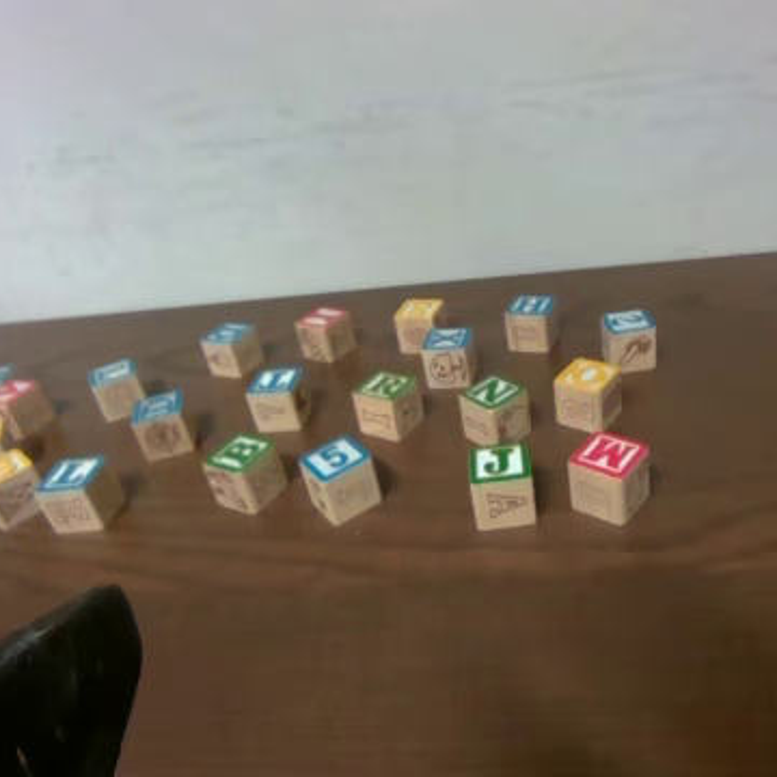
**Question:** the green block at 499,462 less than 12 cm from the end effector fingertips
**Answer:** nope

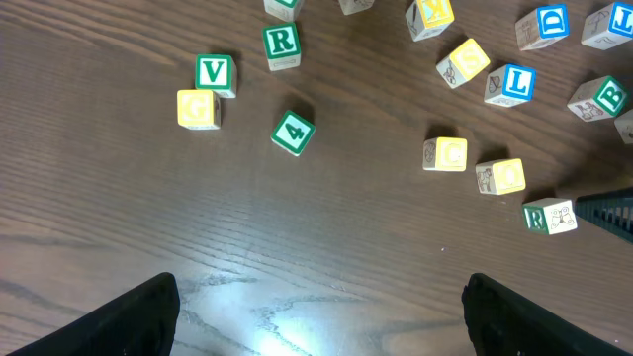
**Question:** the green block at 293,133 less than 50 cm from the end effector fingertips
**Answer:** yep

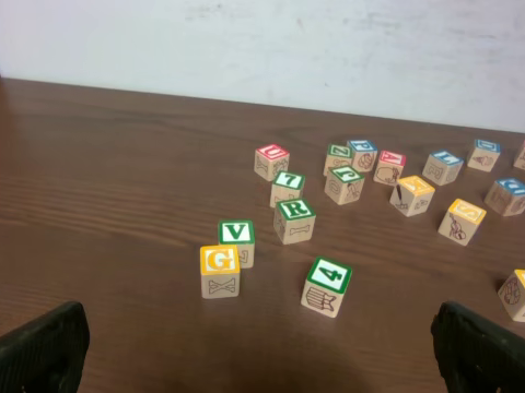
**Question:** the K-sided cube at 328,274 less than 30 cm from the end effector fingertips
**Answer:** yep

